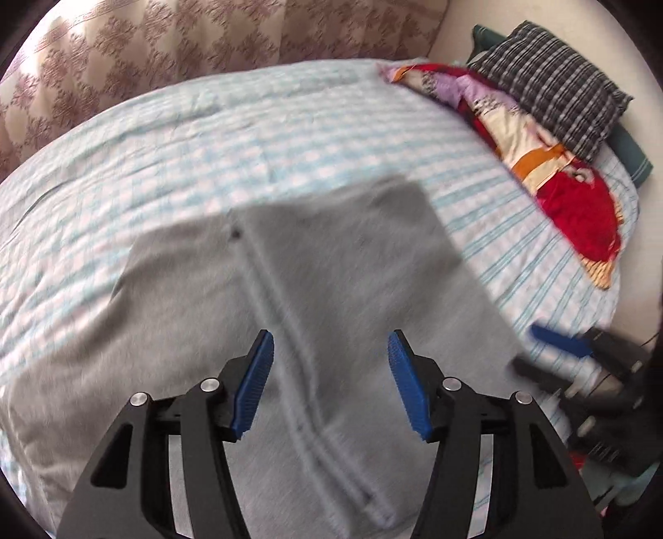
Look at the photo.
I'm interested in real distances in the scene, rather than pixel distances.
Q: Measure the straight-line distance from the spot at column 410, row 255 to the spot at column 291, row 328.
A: Looks like 126 mm.
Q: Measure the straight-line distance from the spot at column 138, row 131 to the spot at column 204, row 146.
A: Looks like 145 mm.
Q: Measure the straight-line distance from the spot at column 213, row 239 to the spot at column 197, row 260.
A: Looks like 22 mm.
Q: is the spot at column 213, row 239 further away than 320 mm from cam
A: no
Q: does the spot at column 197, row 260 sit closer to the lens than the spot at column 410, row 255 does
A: yes
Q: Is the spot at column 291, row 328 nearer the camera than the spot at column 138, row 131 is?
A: yes
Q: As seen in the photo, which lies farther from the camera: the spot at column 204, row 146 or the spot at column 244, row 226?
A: The spot at column 204, row 146 lies farther out.
